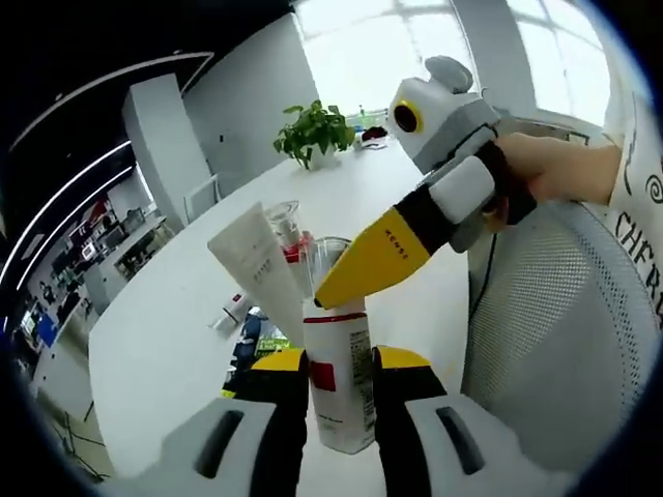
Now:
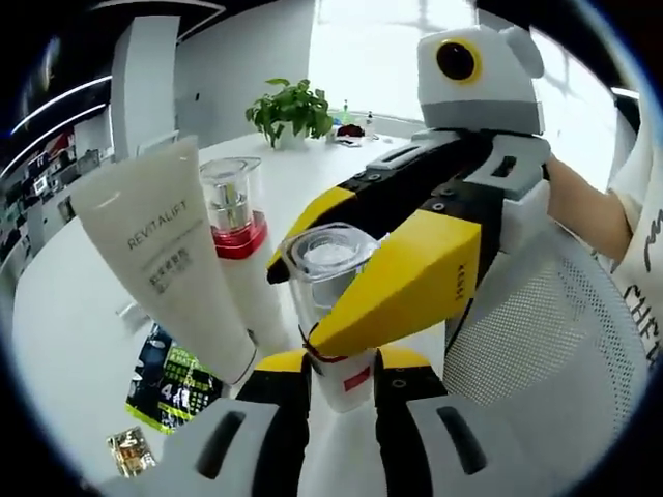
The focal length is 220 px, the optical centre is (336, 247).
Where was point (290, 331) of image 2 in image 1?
hidden
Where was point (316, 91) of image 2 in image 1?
[329, 108]
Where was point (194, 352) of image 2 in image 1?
[279, 322]
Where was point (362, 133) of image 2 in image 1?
[385, 132]
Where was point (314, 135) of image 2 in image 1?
[341, 148]
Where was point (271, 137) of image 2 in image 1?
[303, 160]
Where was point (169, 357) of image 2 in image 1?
[258, 347]
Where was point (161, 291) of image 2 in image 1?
[260, 283]
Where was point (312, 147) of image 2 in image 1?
[343, 159]
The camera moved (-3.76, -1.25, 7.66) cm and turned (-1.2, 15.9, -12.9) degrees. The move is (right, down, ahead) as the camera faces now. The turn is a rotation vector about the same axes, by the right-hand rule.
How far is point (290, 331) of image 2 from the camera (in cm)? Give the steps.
Match in image 1: hidden, so can't triangulate
Depth by eye ≈ 20.9 cm
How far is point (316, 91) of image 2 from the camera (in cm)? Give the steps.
Match in image 1: (329, 108)
Lens distortion: too large to triangulate
Depth by eye ≈ 87.1 cm
